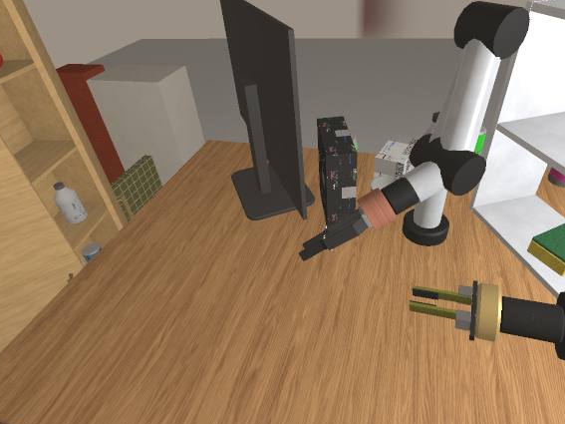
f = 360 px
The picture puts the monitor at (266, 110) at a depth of 717 millimeters.
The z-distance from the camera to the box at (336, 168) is 674 millimeters.
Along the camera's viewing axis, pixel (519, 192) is 783 millimeters out.
